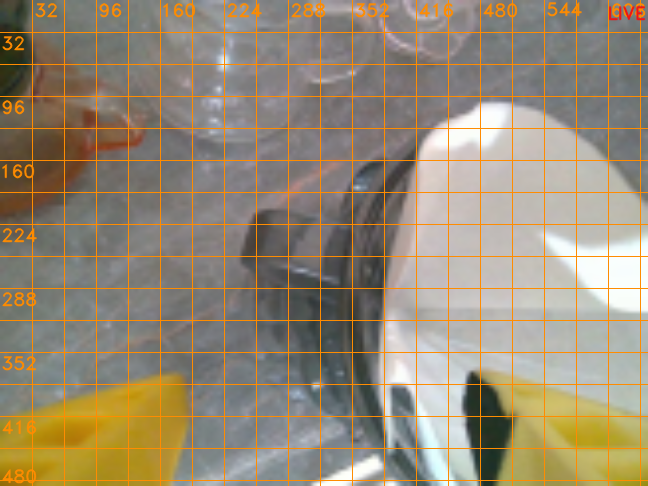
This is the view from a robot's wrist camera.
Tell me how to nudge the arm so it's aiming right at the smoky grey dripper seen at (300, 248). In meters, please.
Aligning the claw with the smoky grey dripper seen at (300, 248) in the gripper's frame takes 0.006 m to the left and 0.031 m up.
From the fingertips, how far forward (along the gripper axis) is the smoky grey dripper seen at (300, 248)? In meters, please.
The approach-axis offset between the TCP and the smoky grey dripper seen at (300, 248) is 0.013 m.
